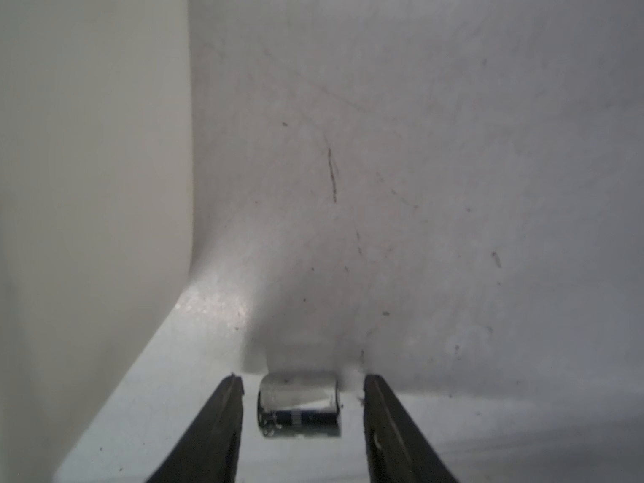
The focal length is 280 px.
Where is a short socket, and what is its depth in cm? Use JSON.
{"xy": [299, 403], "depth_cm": 8.7}
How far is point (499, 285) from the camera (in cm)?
8.3
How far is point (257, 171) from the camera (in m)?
0.080
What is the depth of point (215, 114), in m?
0.076
